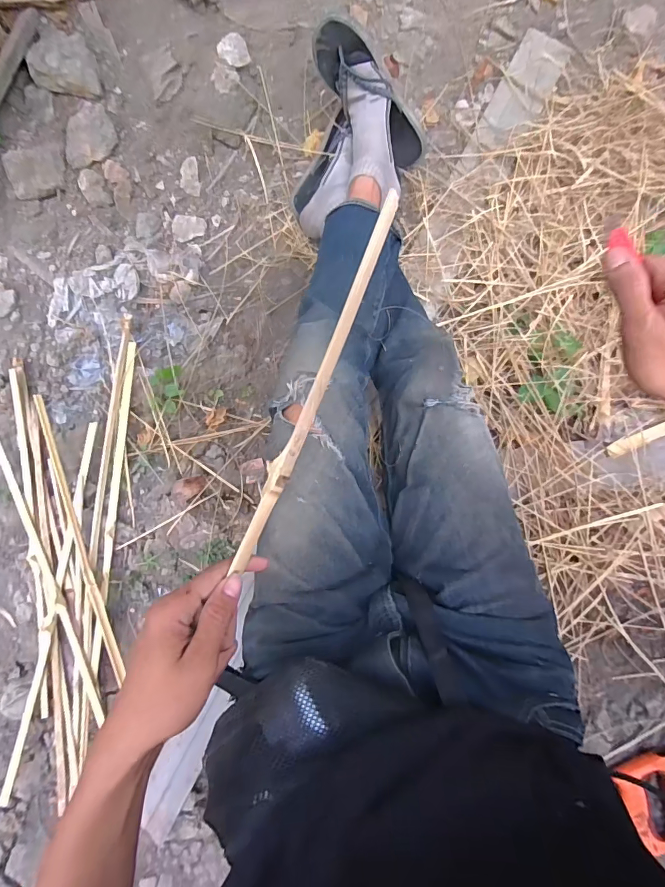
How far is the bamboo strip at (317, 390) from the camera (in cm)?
34.8
